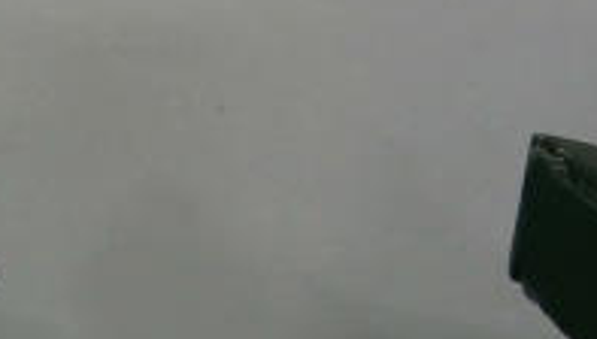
What's the camera's distance to the spot at pixel (301, 331)? Answer: About 12.9 centimeters.
What's the depth to the spot at pixel (480, 65)? Answer: Approximately 17.2 centimeters.
What's the distance from my viewpoint to the spot at pixel (71, 189)? Answer: That's 13.5 centimeters.
From this vantage point, how far off is the spot at pixel (228, 310)? Answer: I'd estimate 12.8 centimeters.
If you stretched a string from the spot at pixel (319, 231) straight to the spot at pixel (480, 65), how long would it be? Answer: 6.4 centimeters
Tell me the distance from the camera to the spot at pixel (459, 86). Answer: Depth: 16.7 centimeters.
how far is it the spot at pixel (459, 86) to the spot at pixel (43, 201) Answer: About 10.1 centimeters, straight-line.
i need the depth for the spot at pixel (43, 201) Answer: The camera is 13.2 centimeters from the spot at pixel (43, 201).
